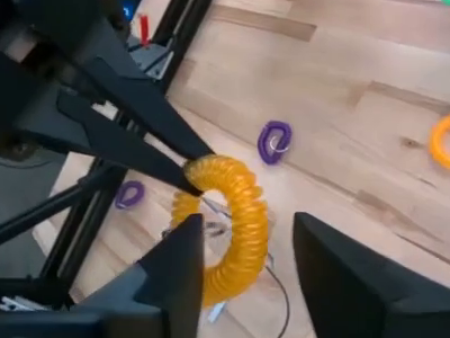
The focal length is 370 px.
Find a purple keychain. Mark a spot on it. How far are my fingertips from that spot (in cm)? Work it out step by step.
Where the fingertips would meet: at (256, 233), depth: about 10.9 cm
Purple keychain: at (271, 150), depth: about 44.6 cm
Forward = object depth - fingertip depth = 44.6 - 10.9 = 33.7 cm
Right of the fingertips: about 5.1 cm
Down from the fingertips: about -4.3 cm
Distance = sqrt(forward^2 + right^2 + down^2) = sqrt(33.7^2 + 5.1^2 + (-4.3)^2) = 34.4 cm
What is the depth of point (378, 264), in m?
0.073
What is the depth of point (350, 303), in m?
0.071
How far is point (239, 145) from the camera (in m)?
0.479
